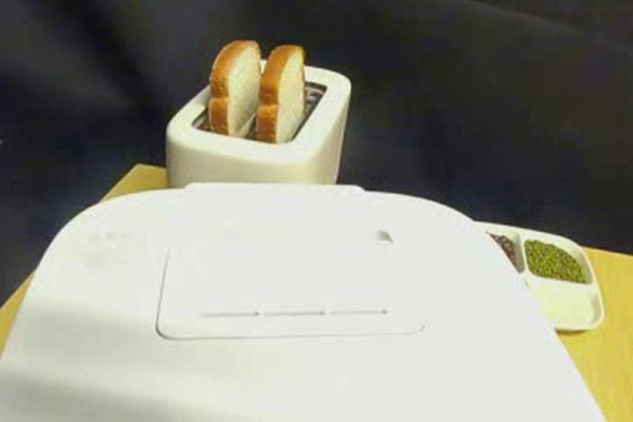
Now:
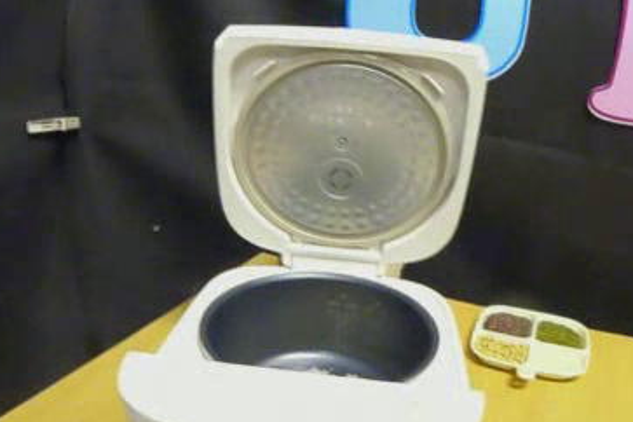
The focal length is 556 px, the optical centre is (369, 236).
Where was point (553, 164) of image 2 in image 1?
[535, 35]
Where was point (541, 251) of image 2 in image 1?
[509, 138]
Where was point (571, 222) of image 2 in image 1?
[555, 115]
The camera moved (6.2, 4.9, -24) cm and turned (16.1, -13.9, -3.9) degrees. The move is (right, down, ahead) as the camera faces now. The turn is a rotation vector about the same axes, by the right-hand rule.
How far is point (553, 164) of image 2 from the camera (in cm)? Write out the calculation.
In image 1: (535, 35)
Lens distortion: too large to triangulate
Depth ≈ 77.8 cm
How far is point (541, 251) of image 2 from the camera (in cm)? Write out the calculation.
In image 1: (509, 138)
Lens distortion: too large to triangulate
Depth ≈ 82.3 cm
